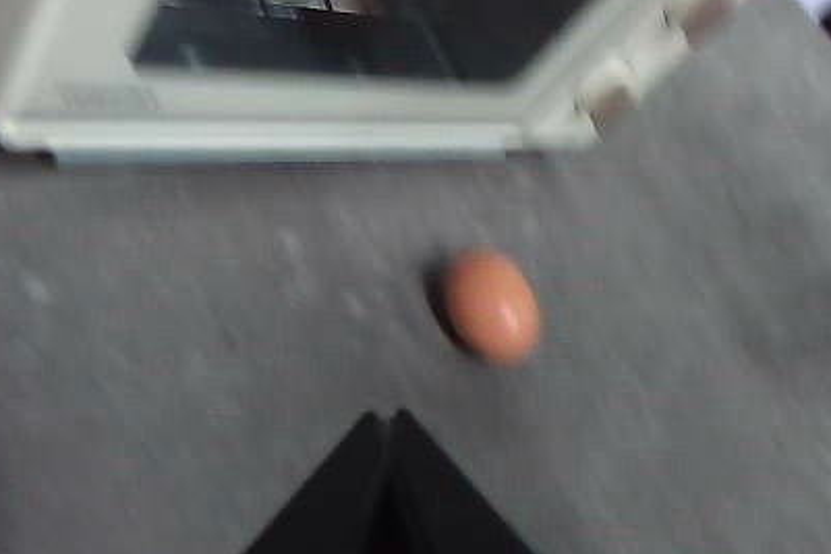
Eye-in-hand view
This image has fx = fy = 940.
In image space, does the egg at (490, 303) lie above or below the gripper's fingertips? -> above
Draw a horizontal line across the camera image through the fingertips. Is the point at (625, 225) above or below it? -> above
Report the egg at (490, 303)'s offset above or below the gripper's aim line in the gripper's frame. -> 136 millimetres down
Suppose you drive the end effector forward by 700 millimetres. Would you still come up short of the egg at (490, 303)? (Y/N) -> N
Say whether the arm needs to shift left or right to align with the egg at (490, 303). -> right
